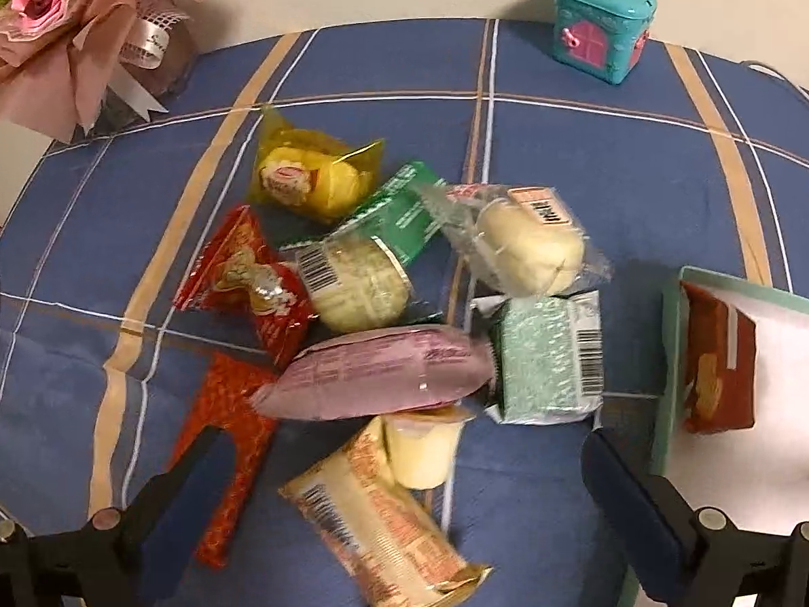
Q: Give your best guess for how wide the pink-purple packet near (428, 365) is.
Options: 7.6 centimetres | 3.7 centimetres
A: 3.7 centimetres
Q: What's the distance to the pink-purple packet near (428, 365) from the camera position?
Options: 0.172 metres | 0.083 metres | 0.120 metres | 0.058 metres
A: 0.172 metres
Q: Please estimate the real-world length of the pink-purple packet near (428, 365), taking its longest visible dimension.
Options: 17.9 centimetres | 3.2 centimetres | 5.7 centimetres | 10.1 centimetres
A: 10.1 centimetres
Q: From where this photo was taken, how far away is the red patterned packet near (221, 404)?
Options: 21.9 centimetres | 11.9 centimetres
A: 21.9 centimetres
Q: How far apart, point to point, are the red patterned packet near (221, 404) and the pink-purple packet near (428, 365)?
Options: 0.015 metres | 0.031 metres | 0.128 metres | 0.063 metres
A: 0.128 metres
